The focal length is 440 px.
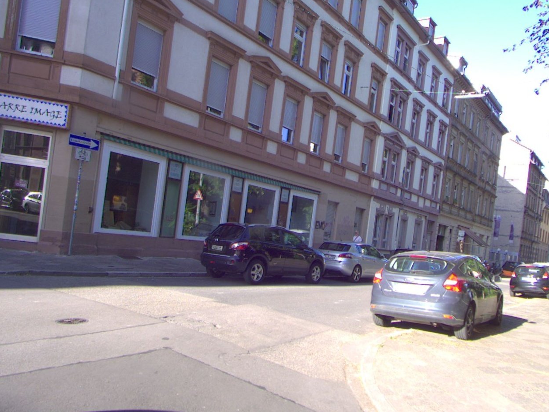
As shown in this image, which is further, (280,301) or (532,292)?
(532,292)

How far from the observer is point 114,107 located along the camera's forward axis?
42.6 ft

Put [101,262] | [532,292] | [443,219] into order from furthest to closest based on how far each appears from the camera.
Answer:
1. [443,219]
2. [532,292]
3. [101,262]

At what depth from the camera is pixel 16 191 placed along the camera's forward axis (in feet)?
48.1

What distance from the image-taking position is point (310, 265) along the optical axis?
516 inches

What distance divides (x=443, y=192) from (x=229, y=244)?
27.1 m

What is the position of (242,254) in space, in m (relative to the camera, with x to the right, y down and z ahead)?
(-0.81, 1.22, 11.32)

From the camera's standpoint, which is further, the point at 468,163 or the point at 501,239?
the point at 501,239

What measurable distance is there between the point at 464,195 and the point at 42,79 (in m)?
35.3

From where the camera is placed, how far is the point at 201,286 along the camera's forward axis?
10431 mm

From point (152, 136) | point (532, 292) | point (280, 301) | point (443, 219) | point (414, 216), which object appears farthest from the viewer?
point (443, 219)

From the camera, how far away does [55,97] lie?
12076mm

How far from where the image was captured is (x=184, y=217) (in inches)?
597

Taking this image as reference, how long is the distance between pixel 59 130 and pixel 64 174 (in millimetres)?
1134

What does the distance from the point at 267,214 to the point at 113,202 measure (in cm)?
643

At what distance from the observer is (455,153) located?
35347mm

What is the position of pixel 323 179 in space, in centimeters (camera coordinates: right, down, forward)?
(242, -122, 2097)

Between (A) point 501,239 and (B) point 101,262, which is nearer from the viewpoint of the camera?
(B) point 101,262

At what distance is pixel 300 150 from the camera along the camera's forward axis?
64.4ft

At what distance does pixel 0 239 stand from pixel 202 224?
6297mm

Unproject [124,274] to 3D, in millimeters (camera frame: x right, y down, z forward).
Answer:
(-3604, 1589, 10775)

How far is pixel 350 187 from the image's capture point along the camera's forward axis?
22.9 meters

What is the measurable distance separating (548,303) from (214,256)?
13.4 m
